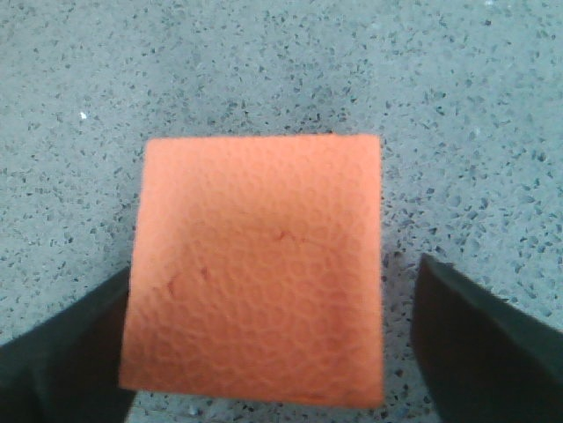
- the surface at (244,69) to the surface at (288,375) dist: 13.0 cm
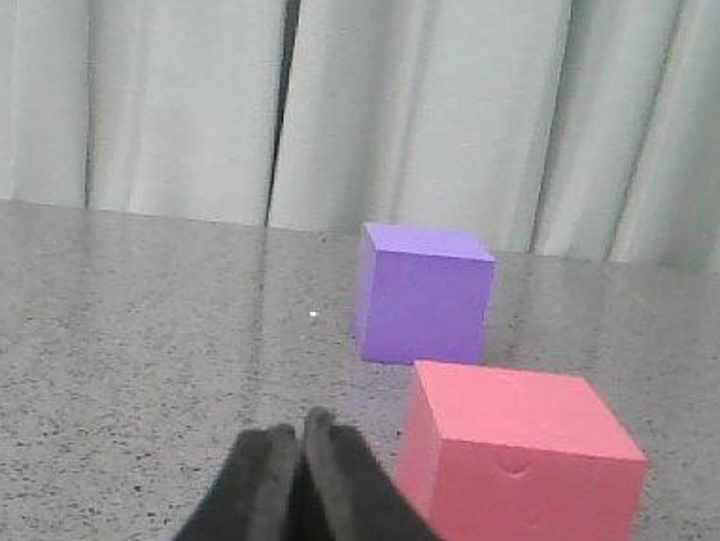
- the surface at (290,53) to the surface at (8,99) dist: 21.8 cm
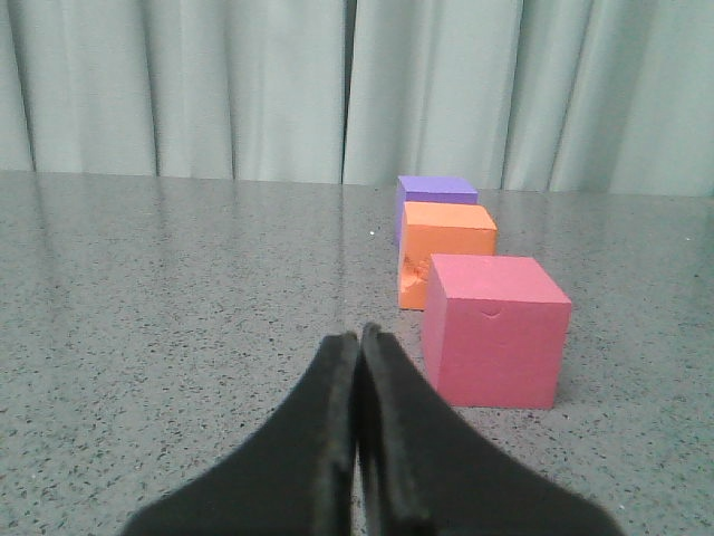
- the surface at (174,132) to the surface at (375,281) dist: 41.9 cm
